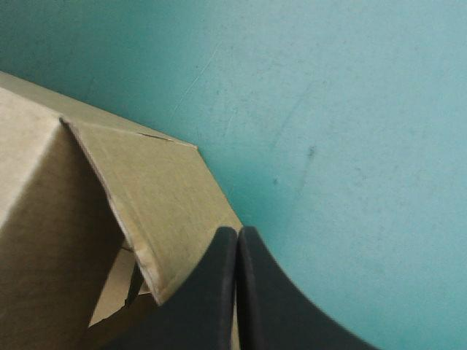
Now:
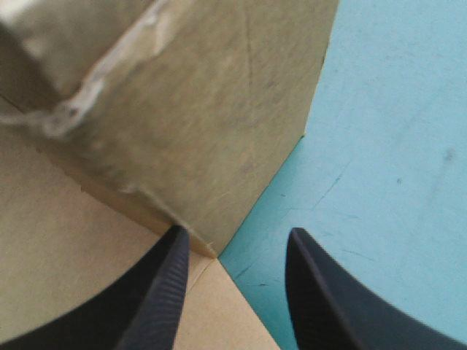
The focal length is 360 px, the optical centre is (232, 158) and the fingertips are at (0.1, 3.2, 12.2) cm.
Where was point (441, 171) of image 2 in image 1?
[306, 166]
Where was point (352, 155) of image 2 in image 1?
[239, 168]
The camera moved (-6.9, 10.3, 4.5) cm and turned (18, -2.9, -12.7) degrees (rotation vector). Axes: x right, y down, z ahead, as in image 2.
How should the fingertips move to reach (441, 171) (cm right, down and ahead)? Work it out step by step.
Same point in image 1: (306, 166)
Lens distortion: small
Without the rotation = (306, 166) rotated by (-18, 2.9, 12.7) degrees = (314, 304)
Disparity in y = 304 - 171 = 133 px
Pixels from centre = 304 - 158 = 146 px
Depth = (focal length * move down - pixels from centre * move ahead) / disparity = (360 * 10.3 - 146 * 4.5) / 133 = (3708 - 657) / 133 = 3051 / 133 = 22.9 cm
Right of the camera ~ 13.1 cm
Down from the camera ~ 0.9 cm
Offset = (right, down, depth) - fingertips = (13.1, 0.9, 22.9) - (0.1, 3.2, 12.2) = (13.0, -2.3, 10.7) cm
Would the fingertips close on that exact spot? no
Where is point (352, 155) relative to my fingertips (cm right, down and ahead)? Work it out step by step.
Same point in image 1: (239, 168)
Lens distortion: small
Without the rotation = (239, 168) rotated by (-18, 2.9, 12.7) degrees = (243, 289)
Disparity in y = 289 - 155 = 134 px
Pixels from centre = 289 - 158 = 131 px
Depth = (focal length * move down - pixels from centre * move ahead) / disparity = (360 * 10.3 - 131 * 4.5) / 134 = (3708 - 589.5) / 134 = 3118.5 / 134 = 23.3 cm
Right of the camera = (x - centre x) * depth / focal length = (352 - 232) * 23.3 / 360 = 7.8 cm
Down from the camera = (y - centre y) * depth / focal length = (155 - 158) * 23.3 / 360 = -0.2 cm
Offset = (right, down, depth) - fingertips = (7.8, -0.2, 23.3) - (0.1, 3.2, 12.2) = (7.7, -3.4, 11.1) cm
Would the fingertips close on that exact spot? no
